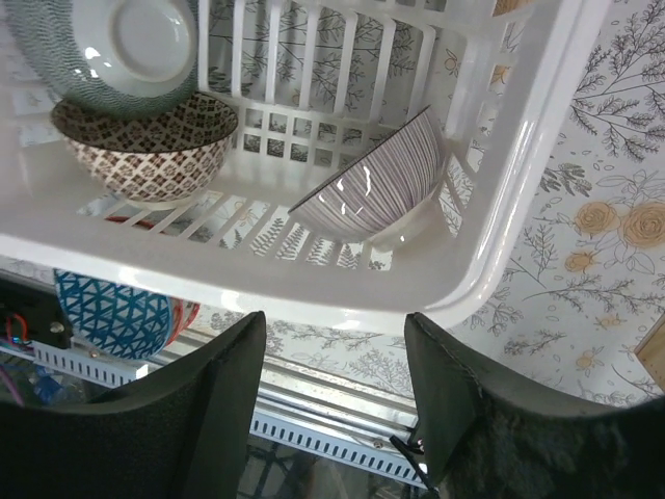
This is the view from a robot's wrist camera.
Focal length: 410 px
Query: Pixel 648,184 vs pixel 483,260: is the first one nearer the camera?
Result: no
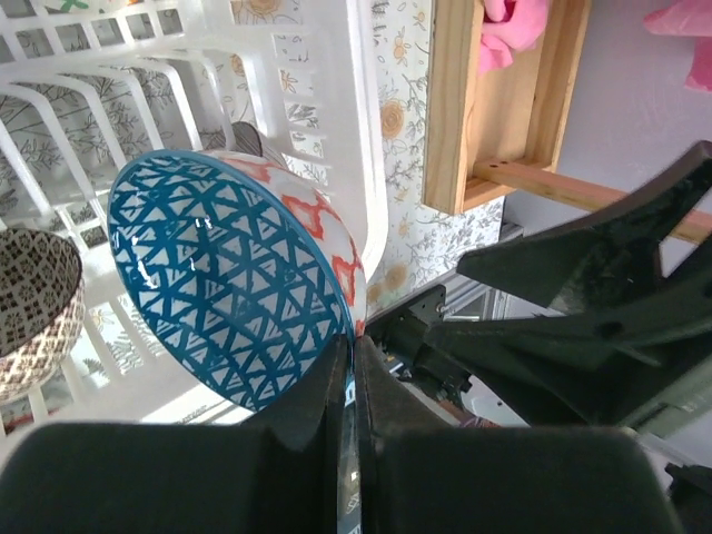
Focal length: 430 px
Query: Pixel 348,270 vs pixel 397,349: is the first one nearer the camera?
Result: yes
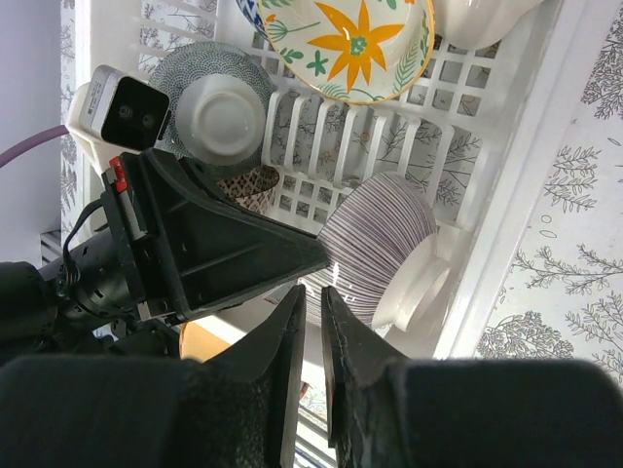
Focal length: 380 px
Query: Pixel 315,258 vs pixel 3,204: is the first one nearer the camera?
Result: yes
